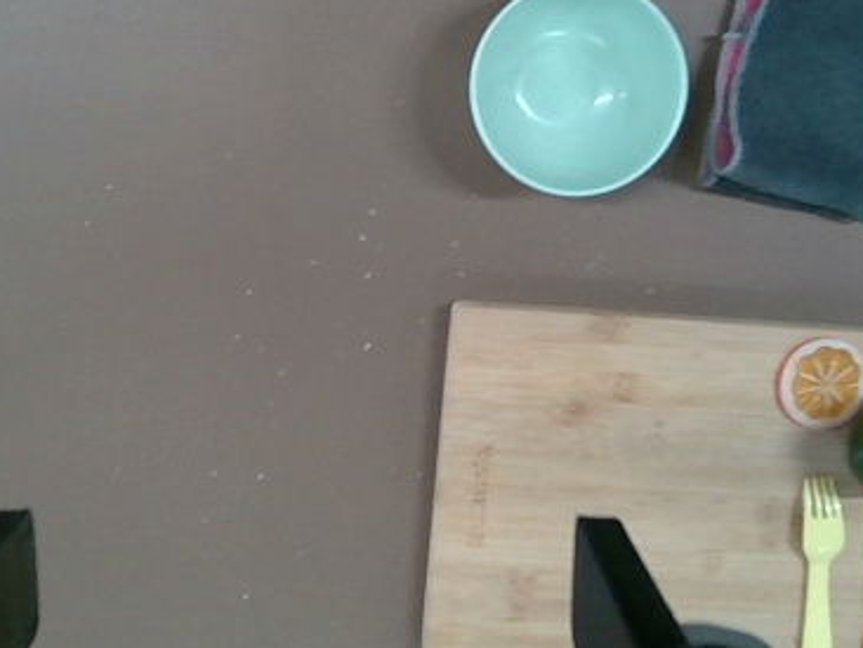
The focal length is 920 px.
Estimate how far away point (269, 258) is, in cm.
56.2
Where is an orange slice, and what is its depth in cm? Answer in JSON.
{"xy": [826, 373], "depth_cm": 55.7}
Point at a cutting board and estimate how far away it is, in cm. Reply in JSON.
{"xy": [642, 420], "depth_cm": 56.3}
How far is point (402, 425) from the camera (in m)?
0.57
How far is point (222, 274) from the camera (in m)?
0.56
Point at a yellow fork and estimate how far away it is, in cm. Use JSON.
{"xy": [821, 498], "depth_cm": 56.4}
